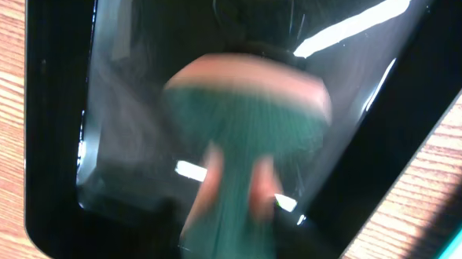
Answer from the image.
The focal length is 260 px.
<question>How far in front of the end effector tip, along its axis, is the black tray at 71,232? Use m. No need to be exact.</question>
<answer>0.06 m</answer>
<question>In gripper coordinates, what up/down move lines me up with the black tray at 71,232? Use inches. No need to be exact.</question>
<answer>4 in down</answer>
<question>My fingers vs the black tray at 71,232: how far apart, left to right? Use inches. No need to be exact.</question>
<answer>5 in to the left</answer>
